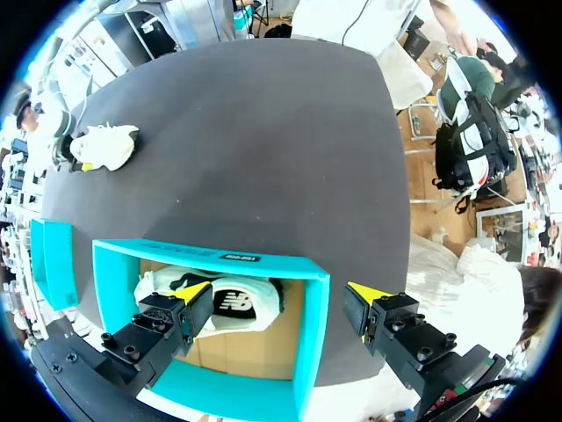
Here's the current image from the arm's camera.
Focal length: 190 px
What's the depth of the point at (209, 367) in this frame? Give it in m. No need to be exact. ~0.29 metres
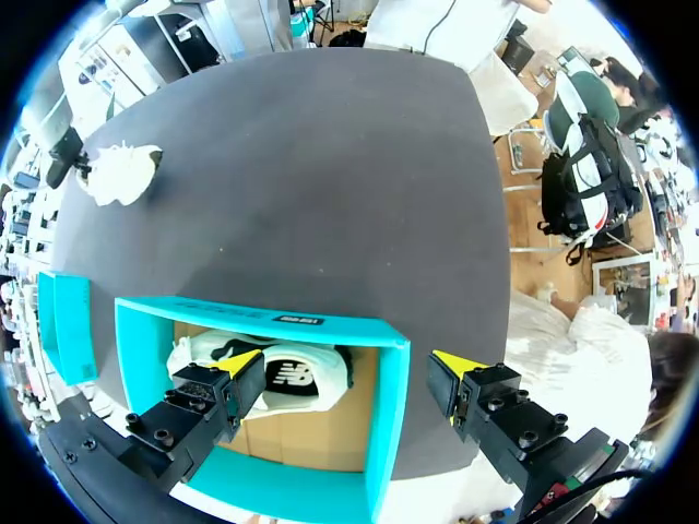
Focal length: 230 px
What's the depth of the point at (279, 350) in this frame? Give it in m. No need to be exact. ~0.24 metres
